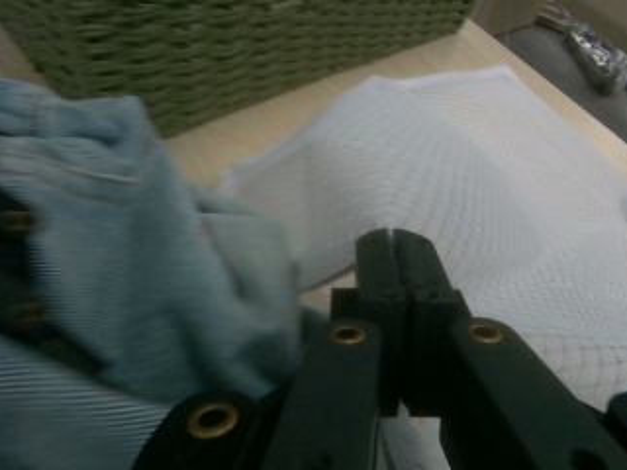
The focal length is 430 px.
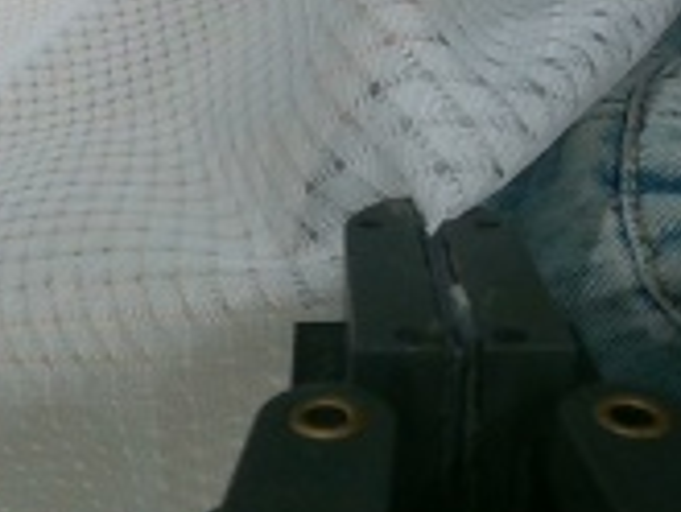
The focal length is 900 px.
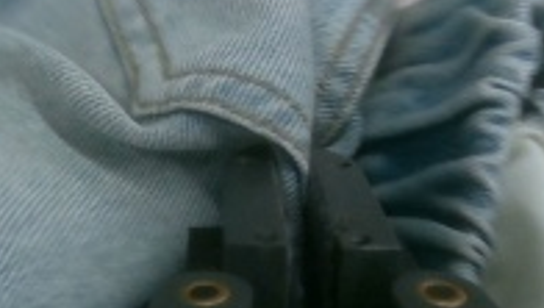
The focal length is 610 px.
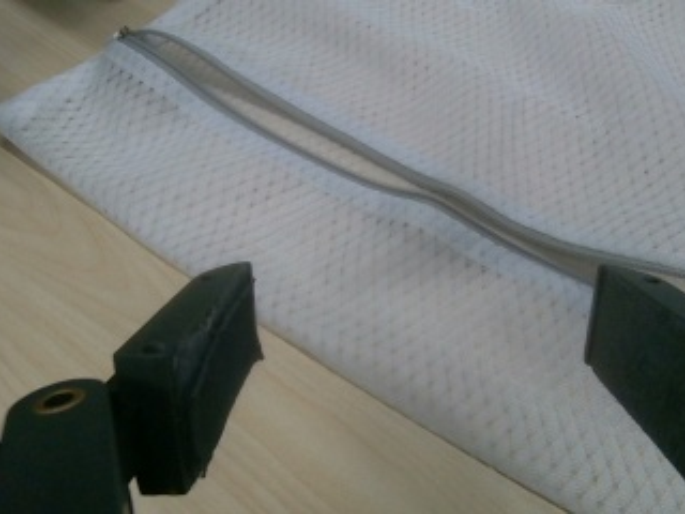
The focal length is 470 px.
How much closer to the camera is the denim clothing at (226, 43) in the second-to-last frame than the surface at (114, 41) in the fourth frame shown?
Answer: 16.0 centimeters
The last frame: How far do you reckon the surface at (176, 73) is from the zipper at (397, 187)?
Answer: Approx. 13.8 centimeters
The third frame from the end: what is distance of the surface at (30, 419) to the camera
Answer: Approx. 19.2 centimeters
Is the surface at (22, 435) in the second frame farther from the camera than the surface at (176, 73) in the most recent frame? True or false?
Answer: False
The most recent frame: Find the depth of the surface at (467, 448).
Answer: Approx. 15.3 centimeters
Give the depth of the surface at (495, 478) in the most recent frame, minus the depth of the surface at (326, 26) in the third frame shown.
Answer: 2.5 centimeters
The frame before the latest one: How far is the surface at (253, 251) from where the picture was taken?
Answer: Approx. 7.6 centimeters
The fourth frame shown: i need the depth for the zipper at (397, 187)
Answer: Approx. 20.3 centimeters
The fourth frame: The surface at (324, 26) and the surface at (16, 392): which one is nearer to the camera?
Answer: The surface at (16, 392)
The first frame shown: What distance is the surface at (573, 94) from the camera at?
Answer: Approx. 163.4 centimeters
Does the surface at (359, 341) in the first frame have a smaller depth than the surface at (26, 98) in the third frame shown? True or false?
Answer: True
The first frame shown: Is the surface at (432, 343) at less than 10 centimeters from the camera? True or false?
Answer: True
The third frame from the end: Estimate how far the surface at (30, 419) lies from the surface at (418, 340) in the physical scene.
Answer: Approx. 13.4 centimeters
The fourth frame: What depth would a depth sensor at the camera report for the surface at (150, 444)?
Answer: Approx. 6.9 centimeters
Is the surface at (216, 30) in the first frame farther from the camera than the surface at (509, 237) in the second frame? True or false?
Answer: True
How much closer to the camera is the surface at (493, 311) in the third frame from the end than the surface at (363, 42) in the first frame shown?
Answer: 26.5 centimeters
